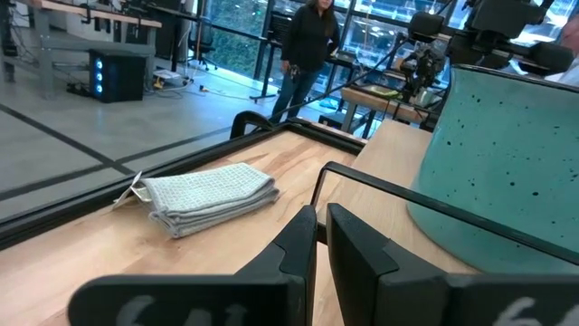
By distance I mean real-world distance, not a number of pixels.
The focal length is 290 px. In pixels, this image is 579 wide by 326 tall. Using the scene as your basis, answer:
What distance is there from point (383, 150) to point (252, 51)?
490.3cm

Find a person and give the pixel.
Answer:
[308, 41]

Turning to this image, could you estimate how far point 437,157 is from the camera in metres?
0.185

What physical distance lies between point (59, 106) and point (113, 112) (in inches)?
17.42

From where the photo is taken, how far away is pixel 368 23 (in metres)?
4.018

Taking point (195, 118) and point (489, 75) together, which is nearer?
point (489, 75)

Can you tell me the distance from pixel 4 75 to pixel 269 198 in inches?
157.47

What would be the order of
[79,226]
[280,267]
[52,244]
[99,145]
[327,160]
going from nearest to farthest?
[280,267] → [52,244] → [79,226] → [327,160] → [99,145]

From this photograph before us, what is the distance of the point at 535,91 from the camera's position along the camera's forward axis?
140 mm

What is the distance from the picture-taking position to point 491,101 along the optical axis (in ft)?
0.501

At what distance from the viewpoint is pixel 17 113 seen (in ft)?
7.846

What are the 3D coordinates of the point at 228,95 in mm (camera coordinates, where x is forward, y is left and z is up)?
(4506, 985, 1083)

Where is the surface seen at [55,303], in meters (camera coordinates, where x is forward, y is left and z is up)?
(0.236, 0.193, -0.112)

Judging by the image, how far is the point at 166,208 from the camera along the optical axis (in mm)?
339

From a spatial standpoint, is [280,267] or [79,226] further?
[79,226]

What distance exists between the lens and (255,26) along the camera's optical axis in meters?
4.632

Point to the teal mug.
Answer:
[507,154]

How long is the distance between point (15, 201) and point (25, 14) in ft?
7.893

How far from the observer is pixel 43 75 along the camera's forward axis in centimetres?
272.4
